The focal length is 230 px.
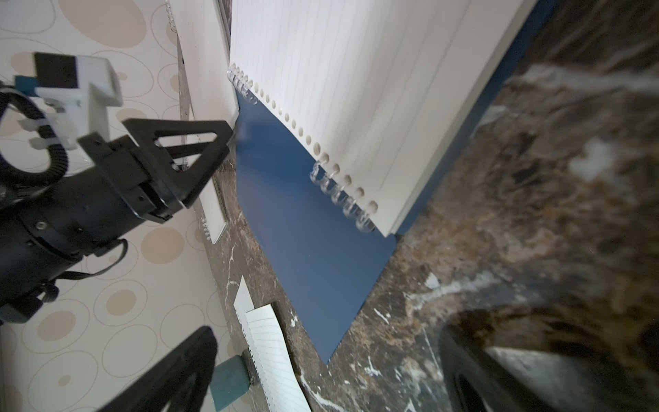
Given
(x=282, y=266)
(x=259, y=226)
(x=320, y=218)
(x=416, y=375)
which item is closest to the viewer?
(x=416, y=375)

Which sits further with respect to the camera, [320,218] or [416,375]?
[320,218]

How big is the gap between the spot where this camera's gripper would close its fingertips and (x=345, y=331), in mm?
69

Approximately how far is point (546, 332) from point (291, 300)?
0.620ft

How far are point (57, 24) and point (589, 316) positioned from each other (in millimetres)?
660

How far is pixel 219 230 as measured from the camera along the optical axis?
0.420 m

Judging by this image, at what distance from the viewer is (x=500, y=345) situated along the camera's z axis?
0.265 feet

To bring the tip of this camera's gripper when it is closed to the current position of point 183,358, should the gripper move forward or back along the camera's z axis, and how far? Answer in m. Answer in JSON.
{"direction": "back", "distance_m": 0.021}

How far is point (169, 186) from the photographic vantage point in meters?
0.184

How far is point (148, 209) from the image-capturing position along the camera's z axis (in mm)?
175

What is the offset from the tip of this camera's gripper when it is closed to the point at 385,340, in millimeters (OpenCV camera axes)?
(31, 19, 32)

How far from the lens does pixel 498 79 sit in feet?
0.221

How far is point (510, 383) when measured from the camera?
63 millimetres

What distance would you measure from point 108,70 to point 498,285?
12.01 inches

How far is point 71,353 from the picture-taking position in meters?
0.516

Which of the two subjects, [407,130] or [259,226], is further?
[259,226]

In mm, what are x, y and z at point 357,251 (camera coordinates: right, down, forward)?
(17, 25, 130)

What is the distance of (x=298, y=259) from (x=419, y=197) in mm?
124

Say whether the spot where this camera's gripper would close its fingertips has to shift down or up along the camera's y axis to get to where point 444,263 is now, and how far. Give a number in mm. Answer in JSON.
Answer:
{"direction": "up", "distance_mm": 29}

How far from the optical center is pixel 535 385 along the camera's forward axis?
0.075 m

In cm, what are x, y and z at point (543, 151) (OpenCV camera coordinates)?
(5.8, -1.3, 6.2)

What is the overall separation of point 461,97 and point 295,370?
11.25 inches

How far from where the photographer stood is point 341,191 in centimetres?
12.9

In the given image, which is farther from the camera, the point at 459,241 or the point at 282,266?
the point at 282,266

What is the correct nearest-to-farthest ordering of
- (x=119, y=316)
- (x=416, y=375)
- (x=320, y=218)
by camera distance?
(x=416, y=375)
(x=320, y=218)
(x=119, y=316)

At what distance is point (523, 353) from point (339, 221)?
92 millimetres

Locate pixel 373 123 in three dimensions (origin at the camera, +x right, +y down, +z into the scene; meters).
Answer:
(0.020, -0.032, 0.099)
